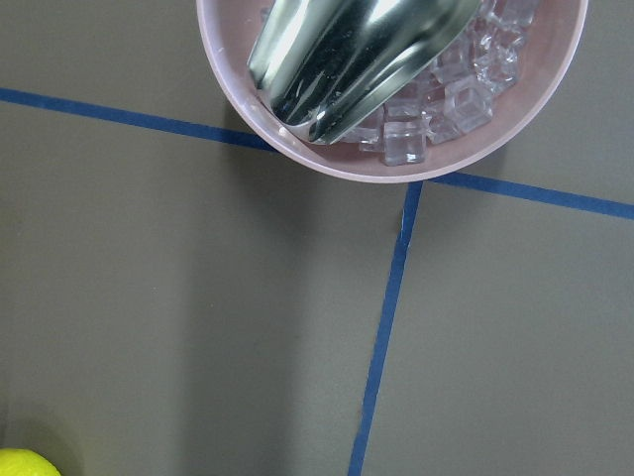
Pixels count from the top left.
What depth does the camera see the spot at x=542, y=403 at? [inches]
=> Around 13.5 in
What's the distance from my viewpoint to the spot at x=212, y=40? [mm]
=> Around 252 mm
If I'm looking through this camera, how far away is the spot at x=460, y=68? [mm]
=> Around 283 mm
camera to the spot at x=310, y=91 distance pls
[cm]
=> Around 27.7 cm
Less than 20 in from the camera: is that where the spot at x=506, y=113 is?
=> Yes
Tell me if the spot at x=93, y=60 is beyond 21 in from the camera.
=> No
